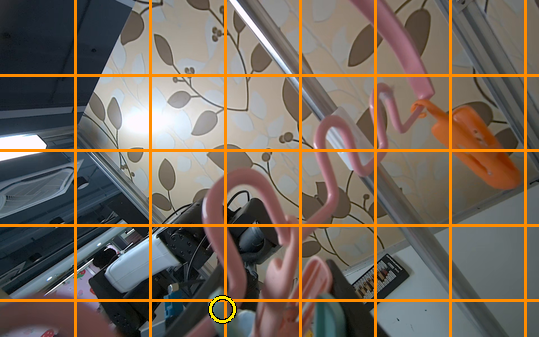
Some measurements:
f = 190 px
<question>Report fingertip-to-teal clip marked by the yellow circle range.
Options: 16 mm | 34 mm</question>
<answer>34 mm</answer>
